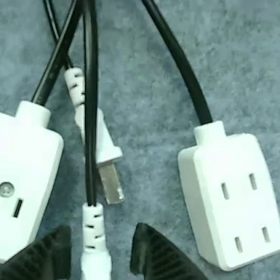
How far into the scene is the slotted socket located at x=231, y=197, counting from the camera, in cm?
Approx. 13.0 cm

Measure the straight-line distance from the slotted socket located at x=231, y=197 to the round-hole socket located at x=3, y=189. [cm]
Approx. 8.8 cm

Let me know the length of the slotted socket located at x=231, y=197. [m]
Approx. 0.058 m

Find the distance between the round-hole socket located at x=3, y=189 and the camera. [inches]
Approx. 4.6 in

